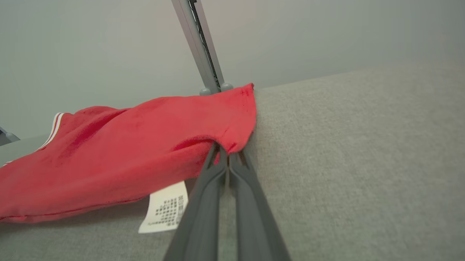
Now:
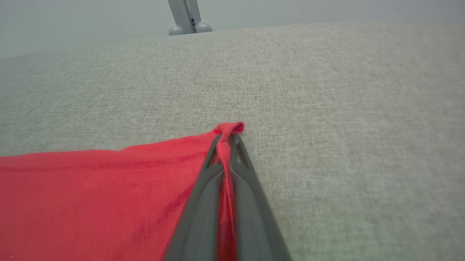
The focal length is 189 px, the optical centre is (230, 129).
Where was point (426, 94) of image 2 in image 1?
[391, 117]
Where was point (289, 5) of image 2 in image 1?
[293, 62]
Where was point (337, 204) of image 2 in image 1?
[340, 183]
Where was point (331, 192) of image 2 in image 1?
[335, 177]
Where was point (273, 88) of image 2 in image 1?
[292, 125]
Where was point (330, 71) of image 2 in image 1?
[327, 111]
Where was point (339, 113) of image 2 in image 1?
[336, 135]
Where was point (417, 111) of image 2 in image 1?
[385, 128]
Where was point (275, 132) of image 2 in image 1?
[298, 150]
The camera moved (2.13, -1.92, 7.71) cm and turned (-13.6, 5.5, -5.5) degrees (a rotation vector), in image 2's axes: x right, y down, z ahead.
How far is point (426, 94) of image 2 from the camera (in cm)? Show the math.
Match in image 1: (391, 117)
Lens distortion: too large to triangulate
Depth by eye ~ 11.2 cm
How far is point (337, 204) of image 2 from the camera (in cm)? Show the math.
Match in image 1: (340, 183)
Lens distortion: small
With the camera's turn undone = (340, 183) rotated by (13.6, -5.5, 5.5) degrees = (310, 144)
Shift in y = 144 - 204 = -60 px
Pixels from centre = 144 - 129 = 15 px
Depth = (focal length * move down - pixels from centre * move ahead) / shift = (189 * (-1.92) - 15 * 7.71) / (-60) = (-362.88 - 115.65) / (-60) = -478.53 / (-60) = 8.0 cm
